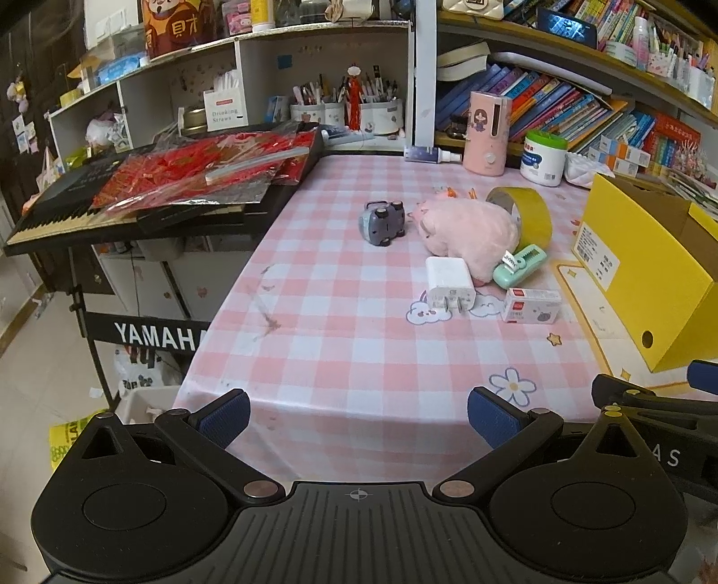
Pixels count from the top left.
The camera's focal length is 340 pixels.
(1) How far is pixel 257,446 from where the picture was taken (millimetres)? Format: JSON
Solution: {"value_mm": 278}
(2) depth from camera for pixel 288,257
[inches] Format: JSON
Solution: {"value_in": 14.8}
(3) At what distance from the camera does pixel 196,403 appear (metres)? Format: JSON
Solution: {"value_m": 0.250}
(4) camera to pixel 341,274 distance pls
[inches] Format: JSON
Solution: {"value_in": 13.8}
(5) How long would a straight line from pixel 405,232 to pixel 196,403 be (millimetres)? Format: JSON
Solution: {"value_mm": 309}
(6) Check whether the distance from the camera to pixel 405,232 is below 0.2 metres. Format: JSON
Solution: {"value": false}
